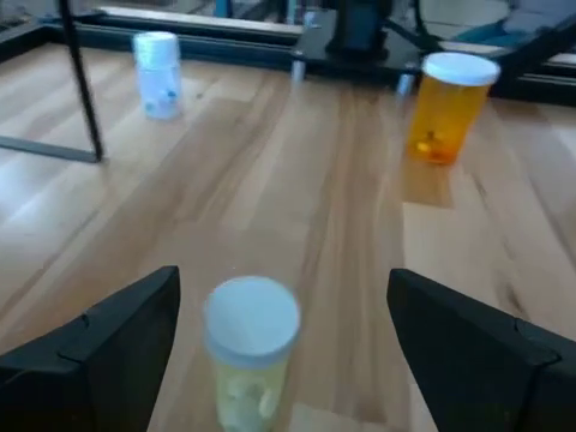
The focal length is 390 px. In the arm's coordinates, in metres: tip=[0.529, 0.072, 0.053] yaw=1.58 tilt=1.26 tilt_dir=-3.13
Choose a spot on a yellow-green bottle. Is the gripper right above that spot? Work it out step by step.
Yellow-green bottle: at (250, 352)
Where the gripper would land: (292, 291)
Error right in the image ≈ -0.012 m
Error up in the image ≈ -0.018 m
Image right, in the arm's axes = (cos(yaw), sin(yaw)) = (cos(1.58), sin(1.58)) = (-0.009, 1.000)
Image up, in the arm's axes = (-sin(yaw), cos(yaw)) = (-1.000, -0.009)
Move = error right * image right + error up * image up = -0.012 * (-0.009, 1.000) + (-0.018) * (-1.000, -0.009) = (0.018, -0.012) m
Target = tip + move = (0.529, 0.072) + (0.018, -0.012) = (0.547, 0.060) m
Length of the move = sqrt(0.018^2 + (-0.012)^2) = 0.022 m
Lined up (within 0.02 m)? 0.022 >= 0.02, so no
